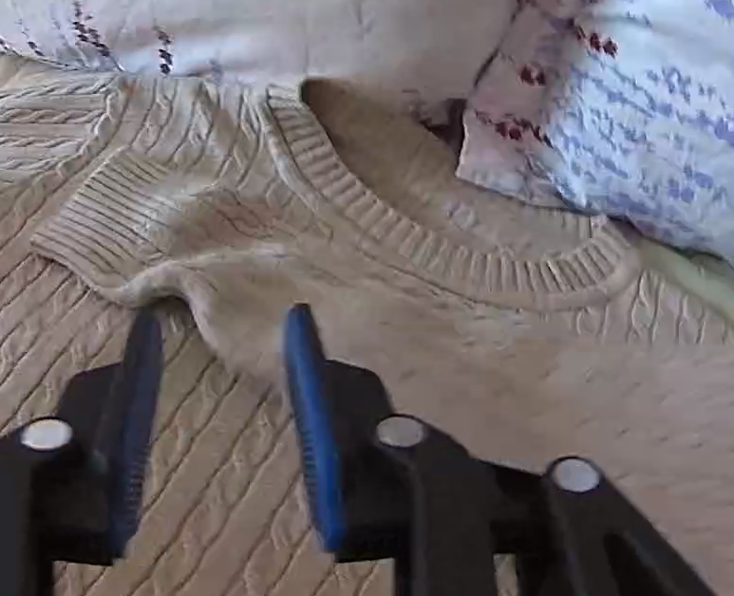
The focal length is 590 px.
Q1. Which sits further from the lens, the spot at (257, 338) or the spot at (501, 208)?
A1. spot at (501, 208)

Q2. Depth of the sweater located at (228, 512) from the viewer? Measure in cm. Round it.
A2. 20

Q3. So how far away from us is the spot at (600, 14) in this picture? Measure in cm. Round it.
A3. 25

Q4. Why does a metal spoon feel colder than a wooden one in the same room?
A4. Metal conducts heat away from your hand faster than wood does.

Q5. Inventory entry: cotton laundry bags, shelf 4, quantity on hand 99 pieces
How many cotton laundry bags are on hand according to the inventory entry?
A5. The entry lists 99 pieces on hand.

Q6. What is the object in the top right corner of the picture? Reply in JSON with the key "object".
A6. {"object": "pillow"}

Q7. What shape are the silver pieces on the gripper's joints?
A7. Round, like small discs

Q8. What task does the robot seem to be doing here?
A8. It seems to be handling or folding a piece of knitted clothing.

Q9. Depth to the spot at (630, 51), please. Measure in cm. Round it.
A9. 25

